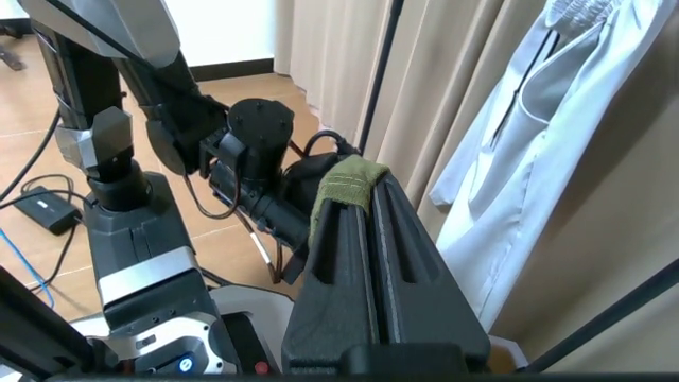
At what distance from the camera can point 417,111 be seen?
3.330ft

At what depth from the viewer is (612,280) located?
0.71 m

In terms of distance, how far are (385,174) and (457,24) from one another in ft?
2.74

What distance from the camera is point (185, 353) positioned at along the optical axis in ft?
1.60

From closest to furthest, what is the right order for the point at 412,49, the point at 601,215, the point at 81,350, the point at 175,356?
the point at 81,350 → the point at 175,356 → the point at 601,215 → the point at 412,49

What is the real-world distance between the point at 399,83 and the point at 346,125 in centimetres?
36.7

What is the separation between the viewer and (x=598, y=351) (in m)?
0.79

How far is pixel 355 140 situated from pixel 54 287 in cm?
110.0

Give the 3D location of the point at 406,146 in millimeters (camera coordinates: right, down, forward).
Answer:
(228, -149, 1116)

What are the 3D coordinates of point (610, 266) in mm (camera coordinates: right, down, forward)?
(571, 154, 705)

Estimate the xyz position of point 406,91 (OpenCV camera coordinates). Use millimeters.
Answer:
(205, -295, 1002)

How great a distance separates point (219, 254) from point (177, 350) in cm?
80.4

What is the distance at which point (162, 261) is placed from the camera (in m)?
0.56

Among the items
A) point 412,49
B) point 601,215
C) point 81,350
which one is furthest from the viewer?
point 412,49

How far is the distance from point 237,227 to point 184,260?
31.21 inches

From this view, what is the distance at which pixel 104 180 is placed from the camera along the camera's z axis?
557mm

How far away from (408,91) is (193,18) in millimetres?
1432

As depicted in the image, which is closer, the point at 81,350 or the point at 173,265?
the point at 81,350

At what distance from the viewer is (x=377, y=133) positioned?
1.30 m

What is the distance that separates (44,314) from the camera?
11.39 inches

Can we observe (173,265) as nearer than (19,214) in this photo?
Yes

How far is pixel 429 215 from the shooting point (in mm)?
1152

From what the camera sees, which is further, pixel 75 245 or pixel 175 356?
pixel 75 245
